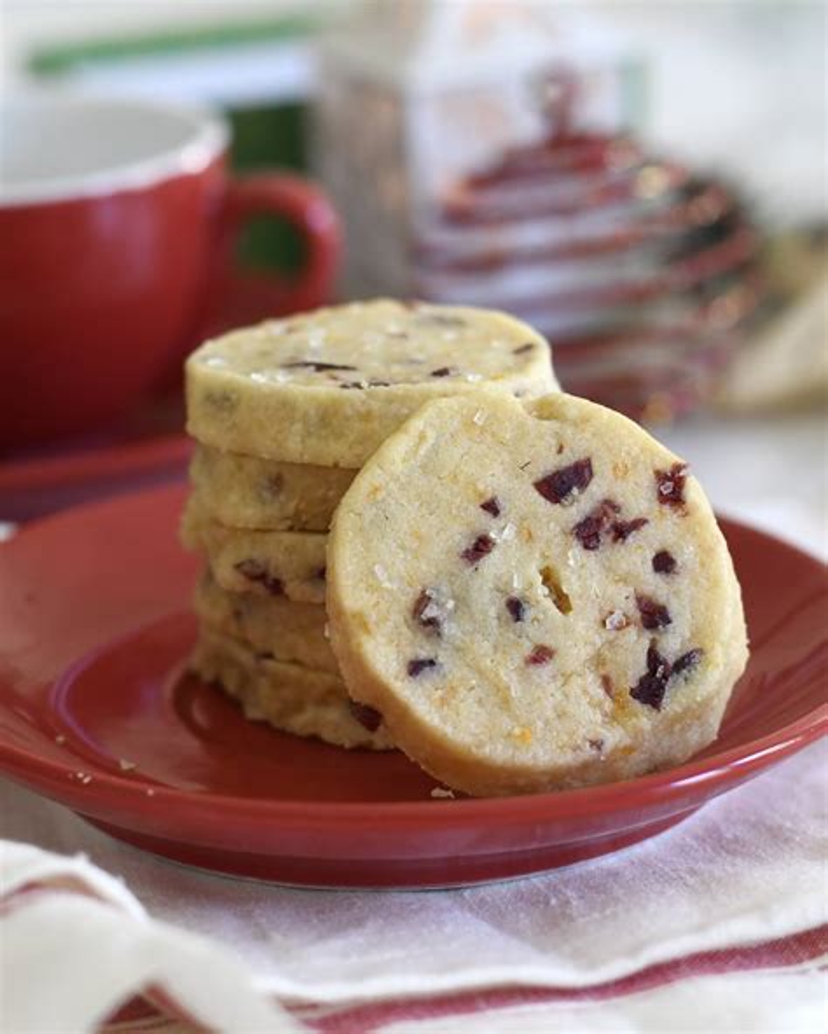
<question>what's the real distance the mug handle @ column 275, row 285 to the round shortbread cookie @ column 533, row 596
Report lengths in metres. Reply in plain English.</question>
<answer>It's about 0.237 meters.</answer>
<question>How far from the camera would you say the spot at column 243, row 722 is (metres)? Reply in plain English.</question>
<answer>Maybe 0.412 meters.</answer>
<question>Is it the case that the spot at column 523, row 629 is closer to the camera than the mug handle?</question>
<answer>yep</answer>
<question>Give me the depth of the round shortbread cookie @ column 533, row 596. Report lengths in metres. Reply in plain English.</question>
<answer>Close to 0.371 meters.</answer>
